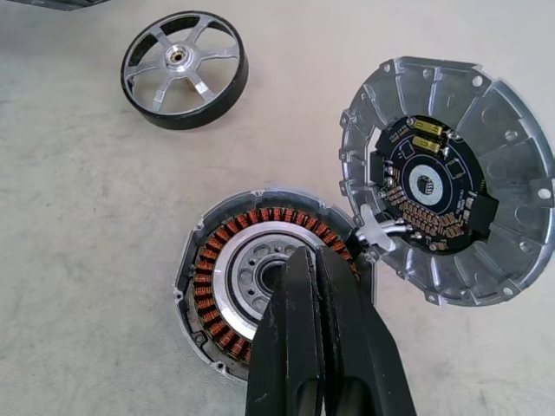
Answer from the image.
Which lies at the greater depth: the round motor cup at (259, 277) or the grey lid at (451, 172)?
Probably the round motor cup.
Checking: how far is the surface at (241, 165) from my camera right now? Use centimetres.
Roughly 18.9 centimetres from the viewpoint.
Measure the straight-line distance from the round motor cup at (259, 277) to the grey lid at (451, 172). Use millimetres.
Best guess: 73 millimetres.
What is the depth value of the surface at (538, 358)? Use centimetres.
Approximately 14.8 centimetres.
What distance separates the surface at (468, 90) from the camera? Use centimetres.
The surface at (468, 90) sits about 8.9 centimetres away.
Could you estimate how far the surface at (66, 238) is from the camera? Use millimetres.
That's 163 millimetres.
